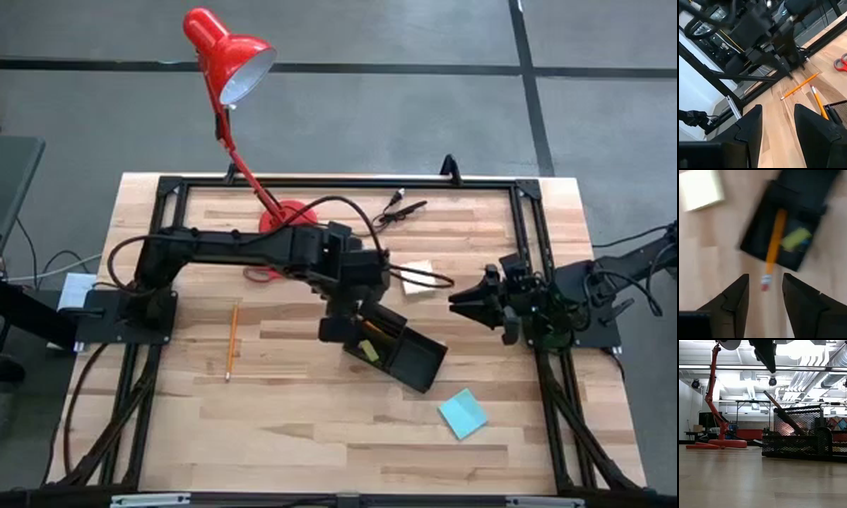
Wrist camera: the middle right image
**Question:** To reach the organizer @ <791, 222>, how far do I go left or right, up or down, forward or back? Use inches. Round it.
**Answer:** right by 2 inches; up by 1 inch; forward by 8 inches

